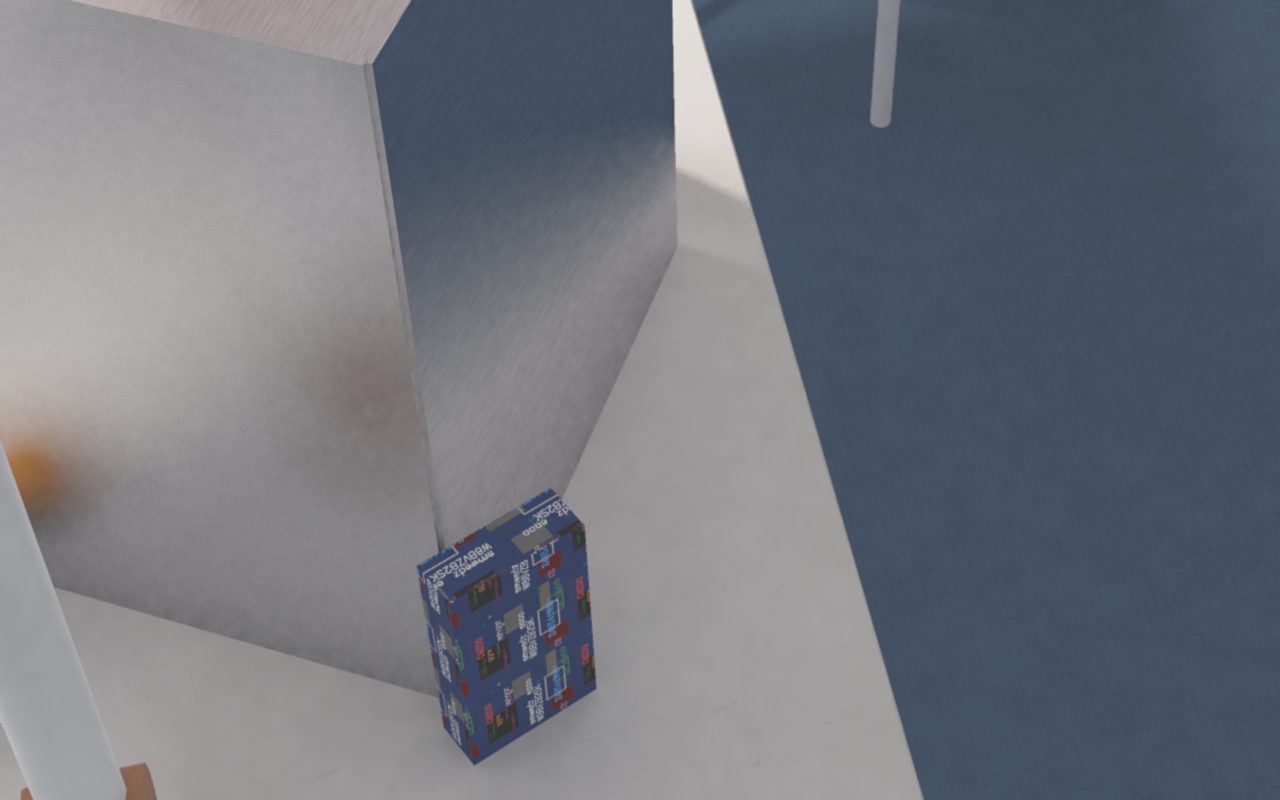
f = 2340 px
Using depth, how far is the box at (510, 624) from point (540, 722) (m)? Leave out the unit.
0.13

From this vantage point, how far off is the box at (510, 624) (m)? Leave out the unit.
1.45

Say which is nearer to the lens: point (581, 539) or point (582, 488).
point (581, 539)

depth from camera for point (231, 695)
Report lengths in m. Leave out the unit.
1.57

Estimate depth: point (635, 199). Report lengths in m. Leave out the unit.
1.67

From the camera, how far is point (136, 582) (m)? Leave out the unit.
1.59

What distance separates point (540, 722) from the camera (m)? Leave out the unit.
1.55

